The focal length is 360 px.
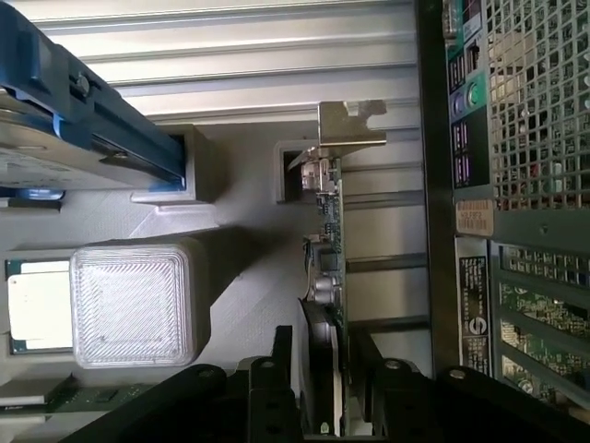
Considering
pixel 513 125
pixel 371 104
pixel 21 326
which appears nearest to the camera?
pixel 371 104

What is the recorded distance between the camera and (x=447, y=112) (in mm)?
206

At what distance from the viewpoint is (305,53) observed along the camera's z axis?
8.74 inches

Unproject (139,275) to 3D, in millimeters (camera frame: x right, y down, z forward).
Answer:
(-34, 11, 79)

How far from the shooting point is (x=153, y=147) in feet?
0.476

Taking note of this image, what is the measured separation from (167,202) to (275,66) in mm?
106

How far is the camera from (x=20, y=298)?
0.205 m

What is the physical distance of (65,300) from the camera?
204 millimetres

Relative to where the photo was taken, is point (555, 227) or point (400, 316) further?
point (400, 316)

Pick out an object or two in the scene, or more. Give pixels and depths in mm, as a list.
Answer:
- square chip (35, 304): 205 mm
- gpu (328, 267): 148 mm
- silver bracket (352, 125): 100 mm

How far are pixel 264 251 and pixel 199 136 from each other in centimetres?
7.5

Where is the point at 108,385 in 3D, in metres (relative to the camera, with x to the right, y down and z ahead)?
(-0.113, 0.097, 0.218)

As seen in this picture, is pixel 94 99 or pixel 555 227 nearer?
pixel 94 99

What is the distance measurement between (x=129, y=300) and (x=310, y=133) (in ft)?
0.535

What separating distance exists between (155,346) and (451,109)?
0.643ft

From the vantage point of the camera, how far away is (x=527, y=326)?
0.207 m

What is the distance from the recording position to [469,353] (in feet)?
0.691

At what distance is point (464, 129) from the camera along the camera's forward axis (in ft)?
0.629
